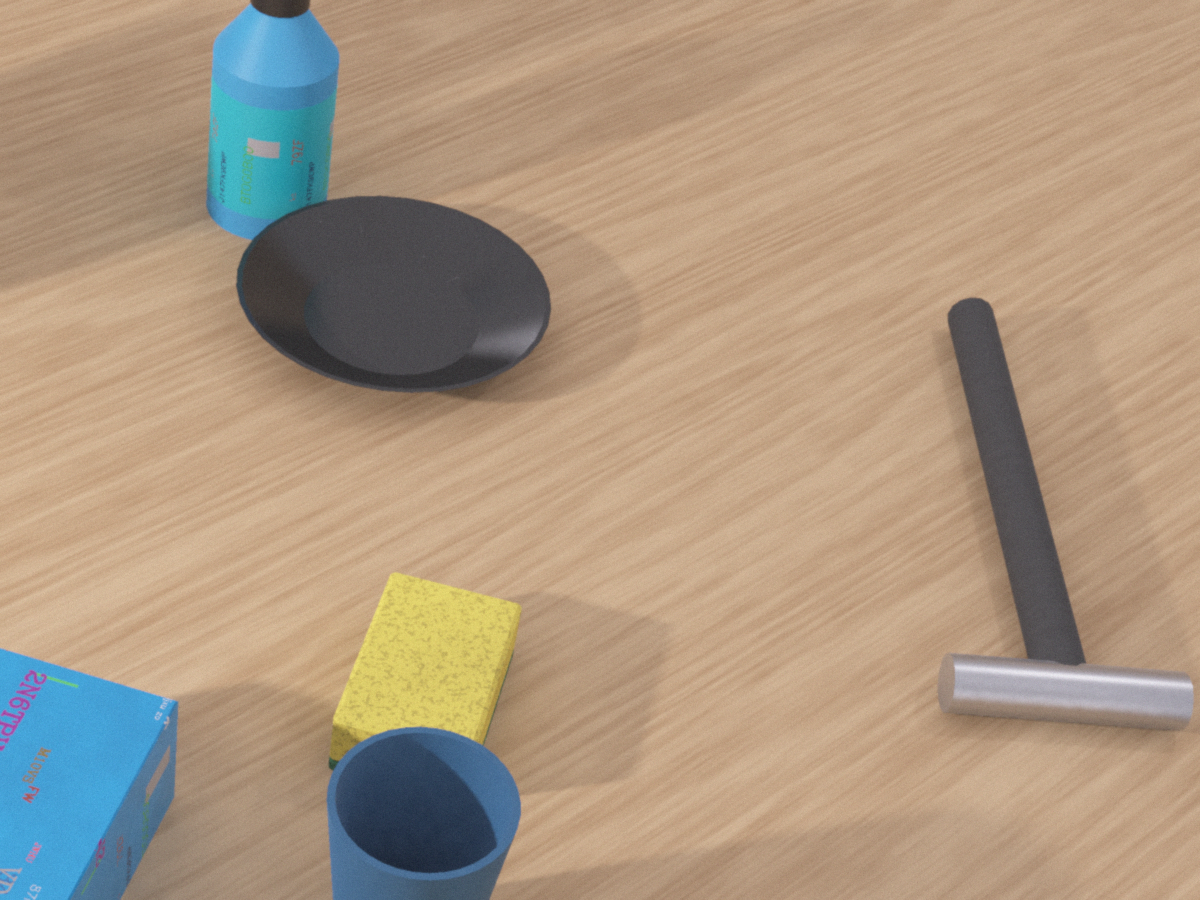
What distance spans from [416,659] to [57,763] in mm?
164

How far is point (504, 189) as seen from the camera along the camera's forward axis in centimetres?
125.5

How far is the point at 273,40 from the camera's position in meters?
1.120

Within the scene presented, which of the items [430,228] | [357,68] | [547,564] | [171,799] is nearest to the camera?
[171,799]

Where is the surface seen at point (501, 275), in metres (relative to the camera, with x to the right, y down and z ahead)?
(-0.051, -0.091, 1.173)

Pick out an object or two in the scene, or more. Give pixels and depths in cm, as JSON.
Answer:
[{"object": "plate", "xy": [393, 294], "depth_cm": 116.4}]

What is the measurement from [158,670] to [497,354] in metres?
0.259

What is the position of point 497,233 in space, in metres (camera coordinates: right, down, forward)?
(-0.054, -0.114, 1.186)

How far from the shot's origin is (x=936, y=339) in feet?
3.982

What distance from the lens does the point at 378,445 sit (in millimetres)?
1083

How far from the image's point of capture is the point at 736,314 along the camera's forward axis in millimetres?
1203

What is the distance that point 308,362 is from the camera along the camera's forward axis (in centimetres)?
108.9

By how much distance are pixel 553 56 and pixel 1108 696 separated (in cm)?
56.5

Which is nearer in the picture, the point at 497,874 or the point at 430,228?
the point at 497,874

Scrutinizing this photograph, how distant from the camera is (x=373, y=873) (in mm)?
786

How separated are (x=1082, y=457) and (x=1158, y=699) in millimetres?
188

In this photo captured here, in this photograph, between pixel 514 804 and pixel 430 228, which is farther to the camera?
pixel 430 228

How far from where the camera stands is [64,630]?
0.965 meters
